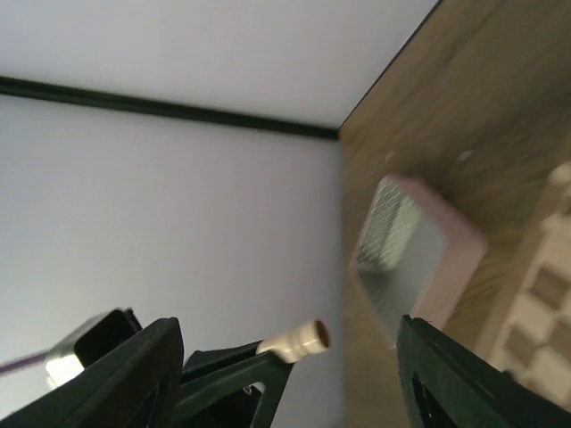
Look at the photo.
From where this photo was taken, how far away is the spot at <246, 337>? About 73 cm.
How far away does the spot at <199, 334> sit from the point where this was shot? Its depth is about 71 cm.
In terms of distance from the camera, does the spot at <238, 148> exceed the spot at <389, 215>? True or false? True.
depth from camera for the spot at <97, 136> Depth: 76 cm.
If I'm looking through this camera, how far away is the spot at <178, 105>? 80 cm from the camera.
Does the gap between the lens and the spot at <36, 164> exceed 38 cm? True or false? True.
